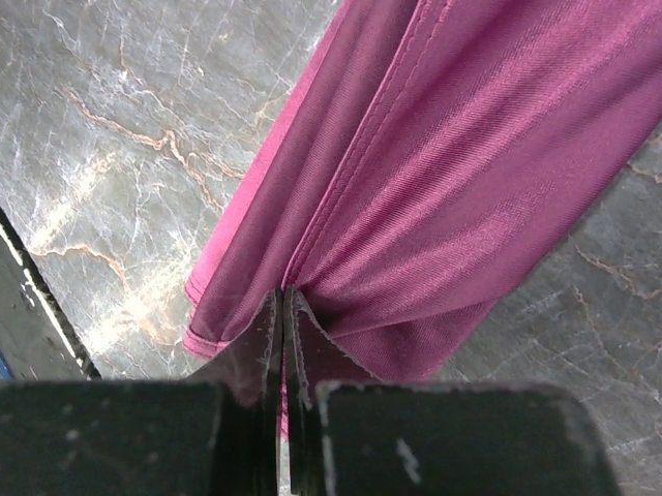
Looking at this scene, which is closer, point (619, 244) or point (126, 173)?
point (619, 244)

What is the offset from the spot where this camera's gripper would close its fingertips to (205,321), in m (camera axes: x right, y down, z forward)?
(-0.033, 0.011, 0.020)

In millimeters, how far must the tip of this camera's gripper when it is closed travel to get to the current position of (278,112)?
66

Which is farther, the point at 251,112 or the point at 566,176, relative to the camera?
the point at 251,112

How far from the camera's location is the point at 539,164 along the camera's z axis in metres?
0.13

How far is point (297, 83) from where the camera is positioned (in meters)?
0.15

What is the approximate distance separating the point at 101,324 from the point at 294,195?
0.13 meters

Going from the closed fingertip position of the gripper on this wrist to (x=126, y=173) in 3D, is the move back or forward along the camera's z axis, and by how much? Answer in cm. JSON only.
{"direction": "forward", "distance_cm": 3.7}

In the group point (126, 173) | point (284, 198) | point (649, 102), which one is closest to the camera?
point (649, 102)

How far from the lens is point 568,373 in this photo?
0.457 ft

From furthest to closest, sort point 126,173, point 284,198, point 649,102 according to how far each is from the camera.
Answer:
1. point 126,173
2. point 284,198
3. point 649,102

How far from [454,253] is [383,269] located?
0.071ft

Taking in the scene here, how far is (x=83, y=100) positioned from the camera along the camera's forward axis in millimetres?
187

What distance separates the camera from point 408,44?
0.13m

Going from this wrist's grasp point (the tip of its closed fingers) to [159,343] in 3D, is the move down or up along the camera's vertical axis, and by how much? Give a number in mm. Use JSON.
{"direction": "down", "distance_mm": 26}

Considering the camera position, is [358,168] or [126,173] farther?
[126,173]

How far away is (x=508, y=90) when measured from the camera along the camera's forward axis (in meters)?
0.13

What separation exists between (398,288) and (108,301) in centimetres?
14.0

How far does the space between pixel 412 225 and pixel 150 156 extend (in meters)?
0.11

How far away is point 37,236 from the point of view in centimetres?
21.2

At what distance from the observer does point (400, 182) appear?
5.39 inches

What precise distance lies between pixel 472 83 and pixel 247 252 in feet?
0.28

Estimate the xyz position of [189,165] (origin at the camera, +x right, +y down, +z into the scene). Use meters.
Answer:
(-0.056, -0.033, 0.174)

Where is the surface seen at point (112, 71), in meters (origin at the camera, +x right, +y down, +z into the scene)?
(-0.092, -0.074, 0.179)

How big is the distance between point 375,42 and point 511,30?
36 mm

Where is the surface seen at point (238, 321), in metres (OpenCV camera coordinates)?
(-0.035, 0.028, 0.167)

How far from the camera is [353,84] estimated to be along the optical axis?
0.445 feet
